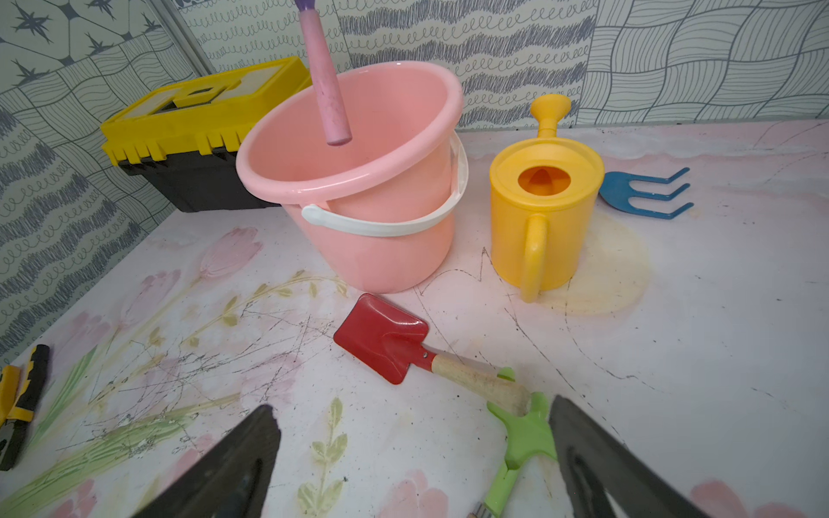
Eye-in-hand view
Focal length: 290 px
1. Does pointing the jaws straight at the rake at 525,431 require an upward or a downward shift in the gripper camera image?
down
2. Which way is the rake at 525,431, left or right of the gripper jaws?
right
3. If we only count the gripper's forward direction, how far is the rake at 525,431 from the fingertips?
9.2 cm
